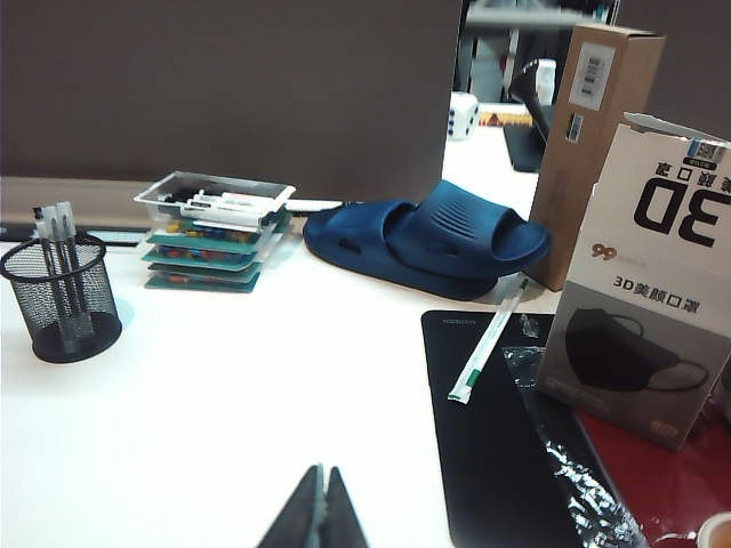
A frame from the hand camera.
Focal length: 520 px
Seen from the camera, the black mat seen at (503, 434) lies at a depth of 446 mm.
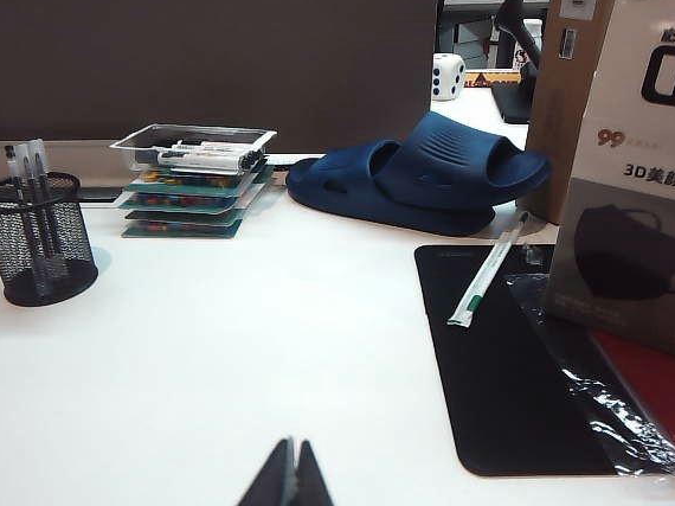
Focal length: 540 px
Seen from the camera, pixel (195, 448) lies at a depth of 355 mm.
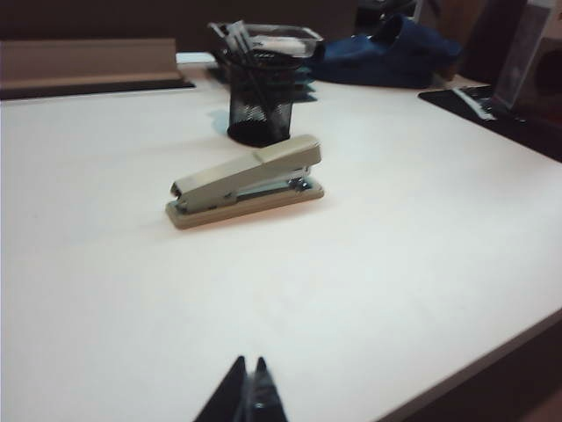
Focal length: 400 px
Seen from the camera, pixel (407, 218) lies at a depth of 400 mm.
